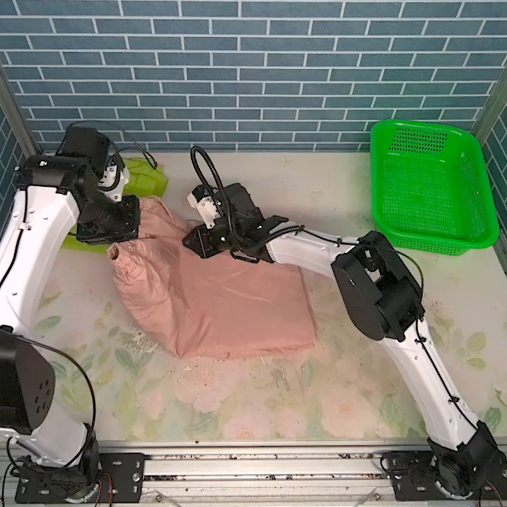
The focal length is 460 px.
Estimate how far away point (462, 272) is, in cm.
101.5
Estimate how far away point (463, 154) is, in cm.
117.3
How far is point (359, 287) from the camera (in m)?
0.618
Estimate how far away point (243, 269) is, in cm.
100.1
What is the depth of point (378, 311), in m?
0.619
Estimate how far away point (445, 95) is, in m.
1.142
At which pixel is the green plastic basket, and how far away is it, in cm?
(432, 184), 118.2 cm
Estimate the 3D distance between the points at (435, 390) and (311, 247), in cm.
26.2
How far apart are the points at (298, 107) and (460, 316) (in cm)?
61.0
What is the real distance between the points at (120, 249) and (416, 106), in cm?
85.2
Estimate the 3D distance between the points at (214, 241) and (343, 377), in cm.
35.9
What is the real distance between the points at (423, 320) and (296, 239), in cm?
21.9
